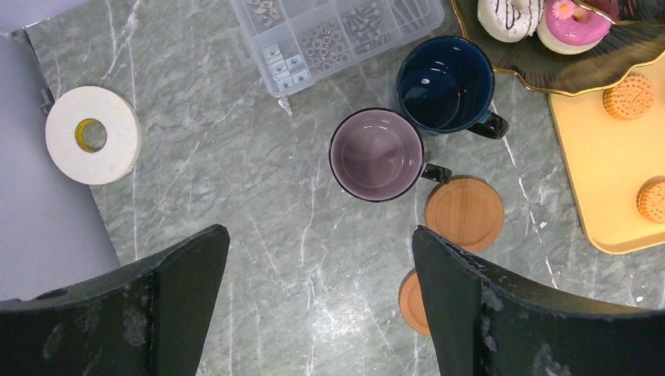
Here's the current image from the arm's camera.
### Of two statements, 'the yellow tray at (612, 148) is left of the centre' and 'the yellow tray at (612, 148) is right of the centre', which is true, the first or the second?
The second

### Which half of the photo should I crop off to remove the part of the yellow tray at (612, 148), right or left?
Right

